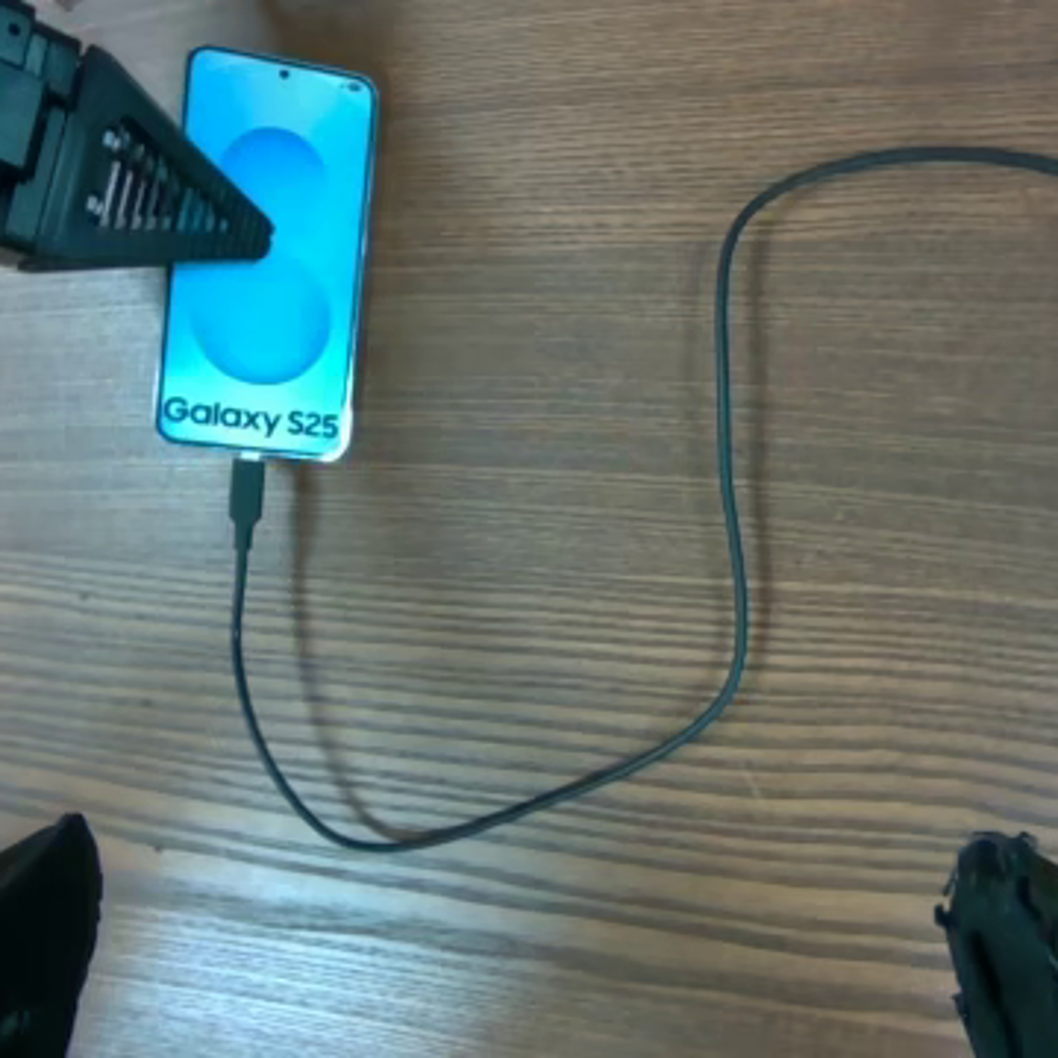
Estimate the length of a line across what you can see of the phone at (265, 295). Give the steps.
Physical span ~ 14.3 cm
Edges: (251, 451), (288, 62)
Span in pixels = sqrt((288 - 251)**2 + (451 - 62)**2) = 391 px
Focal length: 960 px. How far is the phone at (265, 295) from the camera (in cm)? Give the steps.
Distance from the camera = focal length * physical span / span in pixels = 960 * 14.3 / 391 = 35.1 cm
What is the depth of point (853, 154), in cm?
32.2
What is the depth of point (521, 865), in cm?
35.5
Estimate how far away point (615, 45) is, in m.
0.344
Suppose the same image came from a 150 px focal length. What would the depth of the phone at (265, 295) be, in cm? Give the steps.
Distance from the camera = focal length * physical span / span in pixels = 150 * 14.3 / 391 = 5.5 cm
